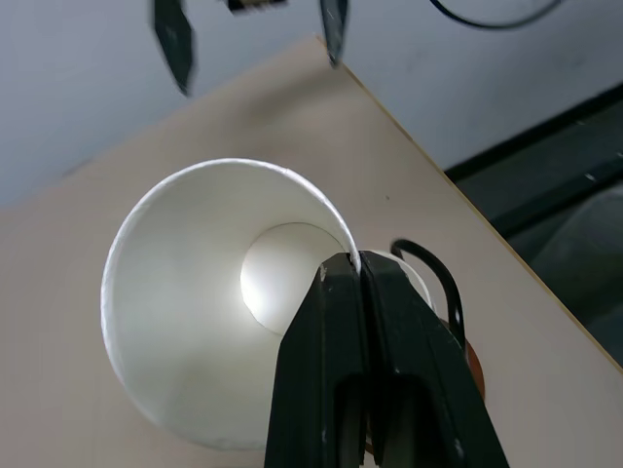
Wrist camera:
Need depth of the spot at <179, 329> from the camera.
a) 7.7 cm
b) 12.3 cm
b
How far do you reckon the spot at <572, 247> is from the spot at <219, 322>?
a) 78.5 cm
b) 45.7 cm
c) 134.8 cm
b
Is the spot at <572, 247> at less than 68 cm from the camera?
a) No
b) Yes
b
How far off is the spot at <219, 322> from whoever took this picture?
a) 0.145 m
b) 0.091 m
a
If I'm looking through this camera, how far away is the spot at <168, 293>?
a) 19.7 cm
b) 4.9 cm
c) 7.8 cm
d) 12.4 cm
d
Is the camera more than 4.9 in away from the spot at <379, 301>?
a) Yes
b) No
b
